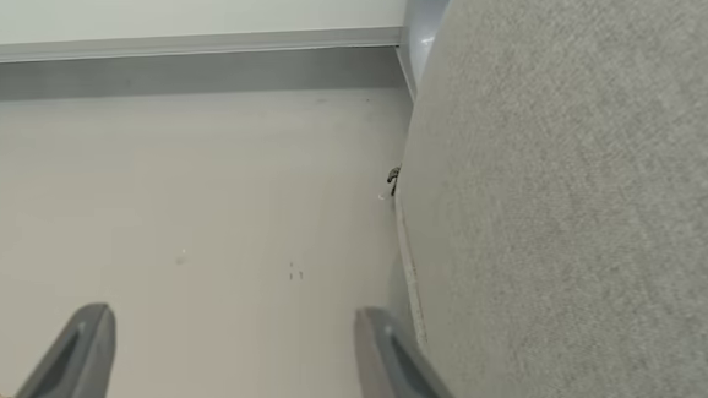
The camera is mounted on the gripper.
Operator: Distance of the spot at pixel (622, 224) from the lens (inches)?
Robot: 6.7
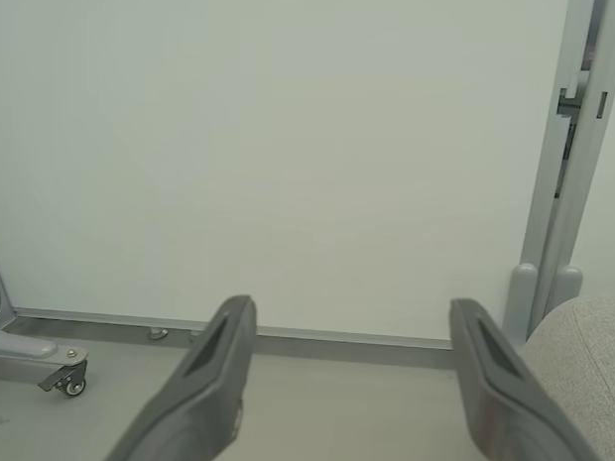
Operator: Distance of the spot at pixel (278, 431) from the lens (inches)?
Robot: 28.5
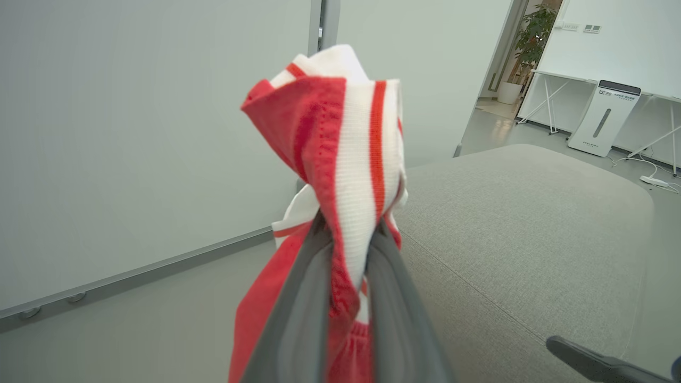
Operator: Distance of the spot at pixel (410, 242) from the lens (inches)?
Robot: 18.0
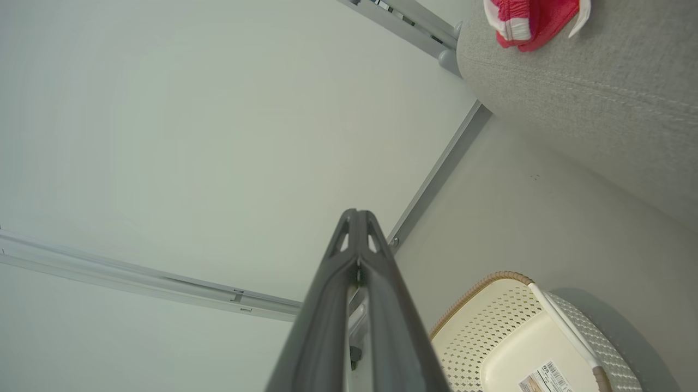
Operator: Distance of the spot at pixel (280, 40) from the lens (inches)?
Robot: 22.7
